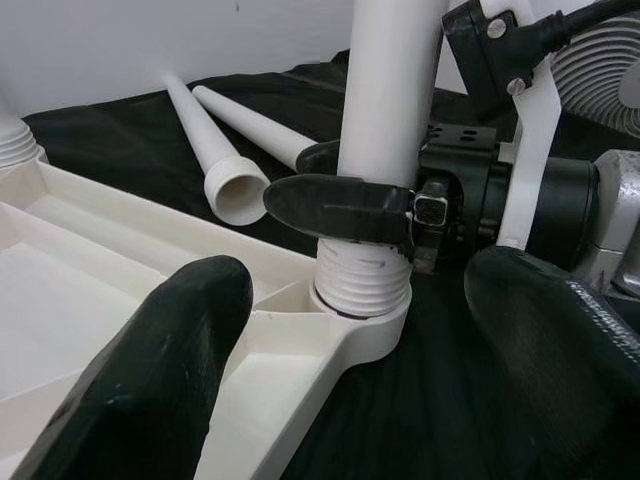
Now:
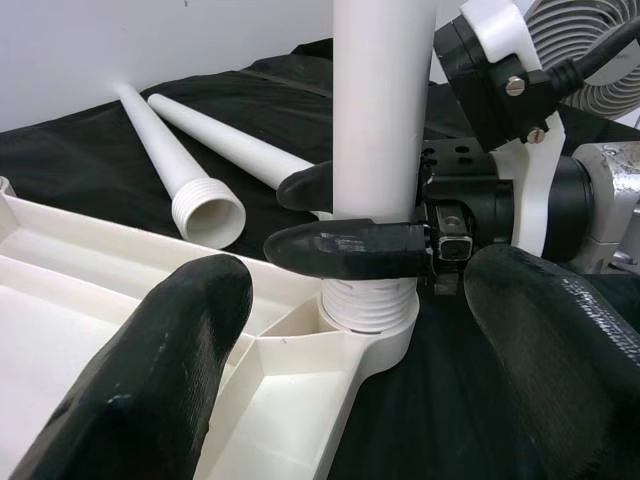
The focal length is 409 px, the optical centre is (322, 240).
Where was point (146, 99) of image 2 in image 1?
[191, 90]
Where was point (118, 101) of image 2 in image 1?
[165, 90]
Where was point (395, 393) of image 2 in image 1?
[388, 390]
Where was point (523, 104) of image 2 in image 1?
moved
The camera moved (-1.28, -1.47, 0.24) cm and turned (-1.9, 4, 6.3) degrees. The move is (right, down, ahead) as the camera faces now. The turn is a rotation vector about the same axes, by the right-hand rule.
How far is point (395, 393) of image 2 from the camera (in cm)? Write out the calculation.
In image 1: (388, 390)
Lens distortion: small
Corrected for the turn = (388, 390) rotated by (1.9, -4, -6.3) degrees = (373, 367)
Disparity in y = 367 - 393 = -26 px
Pixels from centre = 367 - 240 = 127 px
Depth = (focal length * move down - pixels from centre * move ahead) / disparity = (409 * (-1.47) - 127 * 0.24) / (-26) = (-601.23 - 30.48) / (-26) = -631.71 / (-26) = 24.3 cm
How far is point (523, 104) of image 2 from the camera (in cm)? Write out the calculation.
In image 1: it moved, so can't triangulate
Depth by eye: about 13.1 cm
